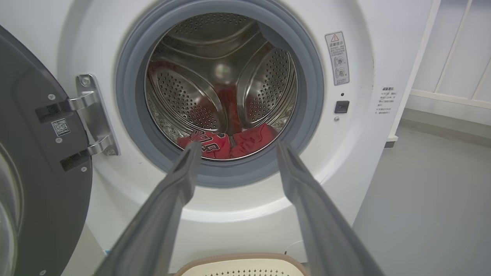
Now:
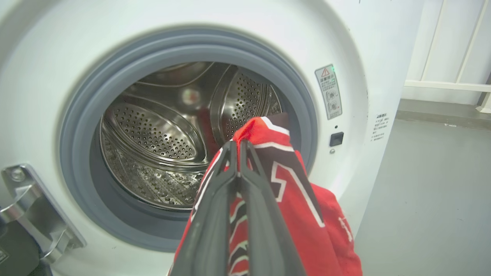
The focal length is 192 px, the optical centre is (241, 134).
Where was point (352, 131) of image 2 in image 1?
[358, 102]
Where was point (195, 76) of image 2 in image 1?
[229, 52]
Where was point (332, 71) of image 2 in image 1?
[342, 38]
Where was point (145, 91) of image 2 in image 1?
[185, 61]
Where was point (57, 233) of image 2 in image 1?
[102, 136]
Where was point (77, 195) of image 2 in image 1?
[122, 109]
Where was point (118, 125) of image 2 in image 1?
[159, 87]
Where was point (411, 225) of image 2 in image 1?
[423, 235]
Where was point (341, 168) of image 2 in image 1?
[344, 138]
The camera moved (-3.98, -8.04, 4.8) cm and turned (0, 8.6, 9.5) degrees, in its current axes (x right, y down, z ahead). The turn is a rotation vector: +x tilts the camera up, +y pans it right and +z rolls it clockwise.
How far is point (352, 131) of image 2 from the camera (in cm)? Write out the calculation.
Match in image 1: (358, 102)
Lens distortion: small
With the camera's turn undone = (358, 102) rotated by (0, -8.6, -9.5) degrees = (315, 89)
Parallax in y = 89 - 131 = -42 px
Pixels from centre = 89 - 134 = -45 px
Depth = (focal length × move down - pixels from centre × move ahead) / parallax = (192 × (-8.04) - (-45) × 4.8) / (-42) = (-1543.68 - (-216)) / (-42) = -1327.68 / (-42) = 31.6 cm
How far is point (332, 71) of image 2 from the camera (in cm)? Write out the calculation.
Match in image 1: (342, 38)
Lens distortion: small
With the camera's turn undone = (342, 38) rotated by (0, -8.6, -9.5) degrees = (292, 31)
Parallax in x = 292 - 332 = -40 px
Pixels from centre = 292 - 241 = 51 px
Depth = (focal length × move right - pixels from centre × move ahead) / parallax = (192 × (-3.98) - 51 × 4.8) / (-40) = (-764.16 - 244.8) / (-40) = -1008.96 / (-40) = 25.2 cm
